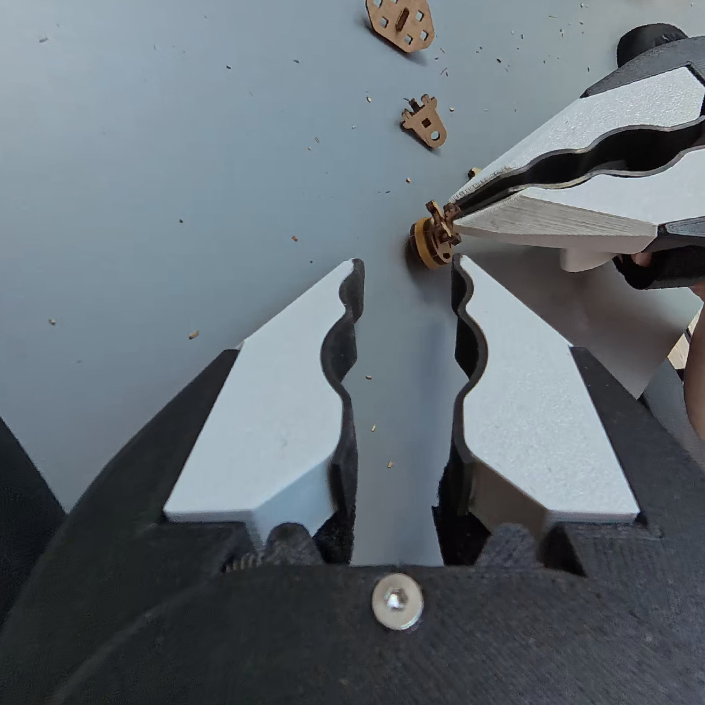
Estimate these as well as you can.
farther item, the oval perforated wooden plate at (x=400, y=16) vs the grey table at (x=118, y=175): the oval perforated wooden plate
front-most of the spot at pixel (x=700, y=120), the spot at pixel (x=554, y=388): the spot at pixel (x=554, y=388)
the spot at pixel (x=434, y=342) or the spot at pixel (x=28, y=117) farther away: the spot at pixel (x=434, y=342)
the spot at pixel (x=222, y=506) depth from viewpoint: 0.07 m
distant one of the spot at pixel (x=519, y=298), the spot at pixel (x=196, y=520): the spot at pixel (x=519, y=298)
